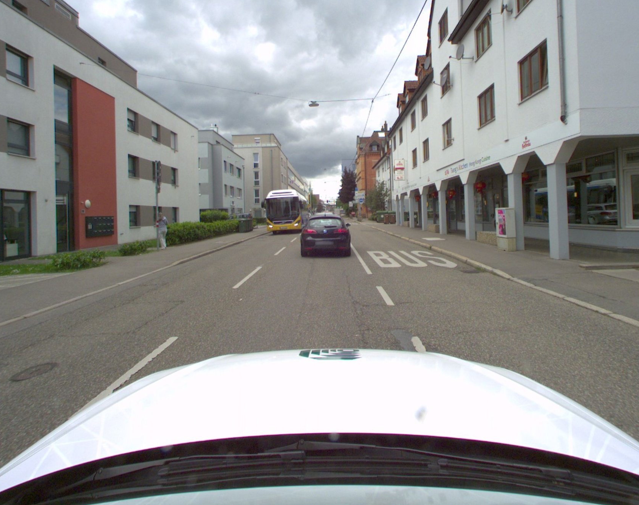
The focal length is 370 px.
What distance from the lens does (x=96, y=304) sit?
7.22m

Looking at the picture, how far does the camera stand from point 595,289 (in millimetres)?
6837

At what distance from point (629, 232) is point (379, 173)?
4794 cm

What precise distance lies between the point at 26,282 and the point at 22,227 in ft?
29.0

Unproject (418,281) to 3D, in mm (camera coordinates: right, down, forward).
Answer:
(2133, 602, 8018)

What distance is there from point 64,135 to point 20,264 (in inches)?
304

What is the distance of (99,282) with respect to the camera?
30.7ft

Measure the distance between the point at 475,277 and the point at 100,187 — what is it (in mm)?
18919

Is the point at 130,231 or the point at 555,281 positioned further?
the point at 130,231

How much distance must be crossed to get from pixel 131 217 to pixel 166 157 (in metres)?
6.22

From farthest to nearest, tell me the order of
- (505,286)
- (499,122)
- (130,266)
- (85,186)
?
(85,186) > (499,122) > (130,266) > (505,286)

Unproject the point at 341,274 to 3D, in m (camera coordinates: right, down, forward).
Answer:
(0.53, 0.51, 9.10)

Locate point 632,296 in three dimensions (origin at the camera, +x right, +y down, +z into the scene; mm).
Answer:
(5192, 705, 6160)

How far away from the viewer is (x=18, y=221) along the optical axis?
15.9m

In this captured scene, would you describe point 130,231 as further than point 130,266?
Yes

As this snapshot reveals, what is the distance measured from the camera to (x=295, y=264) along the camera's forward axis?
36.1ft

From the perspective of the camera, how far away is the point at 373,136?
6576cm

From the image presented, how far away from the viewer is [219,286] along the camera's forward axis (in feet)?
26.8

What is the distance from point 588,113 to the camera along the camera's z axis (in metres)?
8.38

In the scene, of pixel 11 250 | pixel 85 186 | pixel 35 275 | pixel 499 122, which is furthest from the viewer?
pixel 85 186

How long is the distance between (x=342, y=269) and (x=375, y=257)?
268 centimetres

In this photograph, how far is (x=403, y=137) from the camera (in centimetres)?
3039

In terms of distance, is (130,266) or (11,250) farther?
(11,250)
